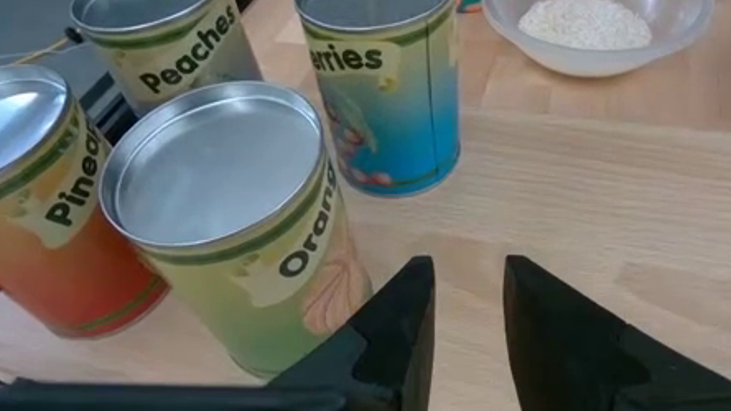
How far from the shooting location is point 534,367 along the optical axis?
8.3 centimetres

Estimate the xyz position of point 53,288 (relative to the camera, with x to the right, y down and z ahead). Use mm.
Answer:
(-120, 32, 220)

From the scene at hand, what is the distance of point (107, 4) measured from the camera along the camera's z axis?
24.8 cm

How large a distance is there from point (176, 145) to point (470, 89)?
25.5 centimetres

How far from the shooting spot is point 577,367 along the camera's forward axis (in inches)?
2.63

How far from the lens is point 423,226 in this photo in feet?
0.84

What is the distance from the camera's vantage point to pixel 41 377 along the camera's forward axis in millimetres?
245

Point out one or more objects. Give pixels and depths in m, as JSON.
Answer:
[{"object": "blue can", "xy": [381, 64], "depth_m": 0.206}]

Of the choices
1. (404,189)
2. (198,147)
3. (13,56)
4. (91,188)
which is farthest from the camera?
(13,56)

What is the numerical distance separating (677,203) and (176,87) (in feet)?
0.79

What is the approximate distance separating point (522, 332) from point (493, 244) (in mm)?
160

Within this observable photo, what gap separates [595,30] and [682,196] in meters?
0.19

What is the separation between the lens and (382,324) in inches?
2.95

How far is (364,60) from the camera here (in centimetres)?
20.5

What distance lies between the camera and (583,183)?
257 millimetres

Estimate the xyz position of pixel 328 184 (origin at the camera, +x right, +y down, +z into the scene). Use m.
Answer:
(-0.011, -0.007, 0.167)

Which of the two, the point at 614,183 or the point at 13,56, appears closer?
the point at 614,183

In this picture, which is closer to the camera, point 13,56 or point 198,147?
point 198,147
